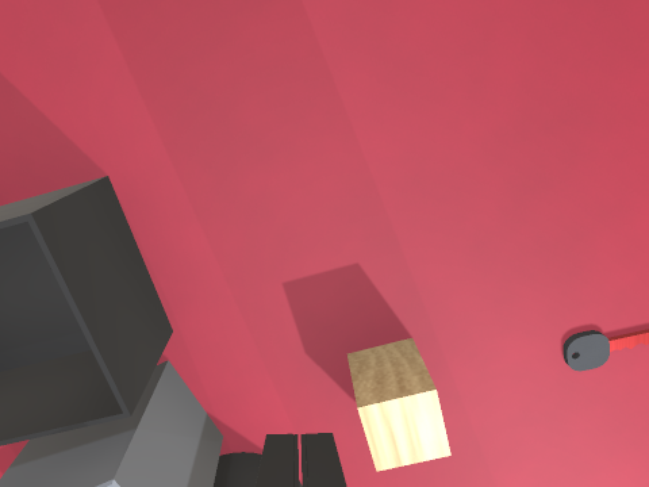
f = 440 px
Q: From the wrist camera view, is the key on the gripper's left side?
A: No
Q: Is the block located at 129,447 leftward or rightward of the gripper?
A: left
Q: Can you see if the block located at 398,405 is left of the fingertips?
A: No
